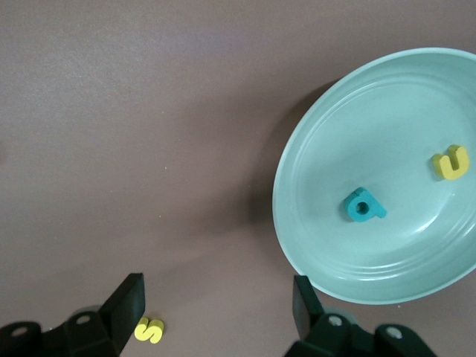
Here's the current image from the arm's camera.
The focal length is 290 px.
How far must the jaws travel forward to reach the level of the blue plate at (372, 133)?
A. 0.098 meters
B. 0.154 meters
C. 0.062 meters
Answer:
C
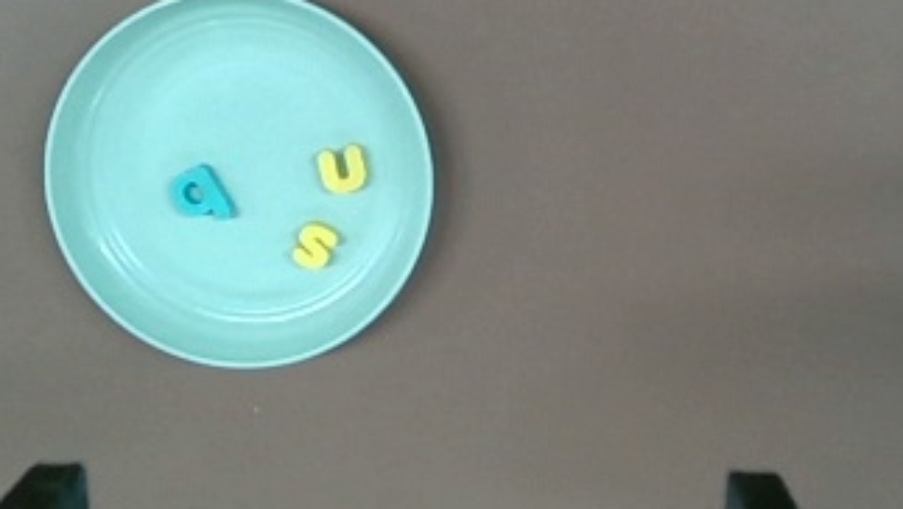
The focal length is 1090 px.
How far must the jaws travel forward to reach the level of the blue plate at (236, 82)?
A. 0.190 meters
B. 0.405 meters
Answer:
B
